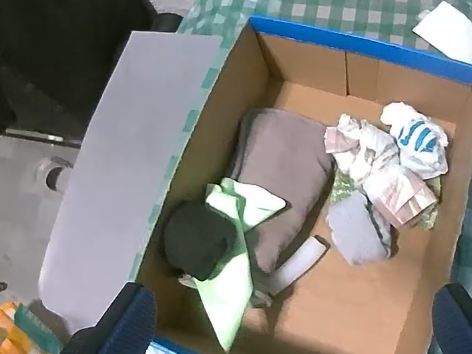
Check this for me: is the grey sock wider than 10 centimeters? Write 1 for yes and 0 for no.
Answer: 0
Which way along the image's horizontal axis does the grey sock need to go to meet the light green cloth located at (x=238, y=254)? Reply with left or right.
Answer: Left
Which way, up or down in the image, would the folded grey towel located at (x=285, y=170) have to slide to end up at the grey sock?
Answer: Down
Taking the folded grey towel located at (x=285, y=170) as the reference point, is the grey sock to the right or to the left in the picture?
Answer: Right
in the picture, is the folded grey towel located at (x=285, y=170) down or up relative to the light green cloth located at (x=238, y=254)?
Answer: Up
